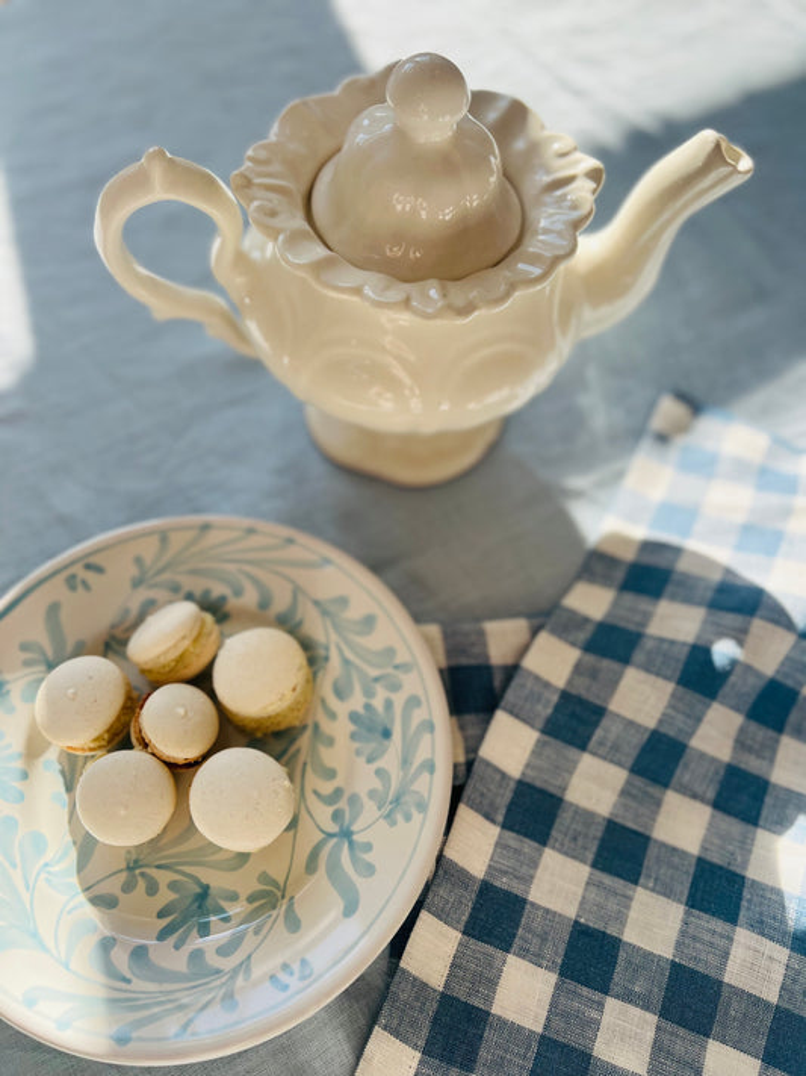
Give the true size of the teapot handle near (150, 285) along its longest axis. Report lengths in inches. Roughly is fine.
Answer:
4 inches
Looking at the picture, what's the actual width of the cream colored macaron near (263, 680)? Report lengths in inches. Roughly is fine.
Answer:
2 inches
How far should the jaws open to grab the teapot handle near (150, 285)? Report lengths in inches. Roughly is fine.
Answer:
2 inches
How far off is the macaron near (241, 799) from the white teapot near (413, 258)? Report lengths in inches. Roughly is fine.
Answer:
9 inches
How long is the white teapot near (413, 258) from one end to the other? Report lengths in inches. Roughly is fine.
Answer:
11 inches
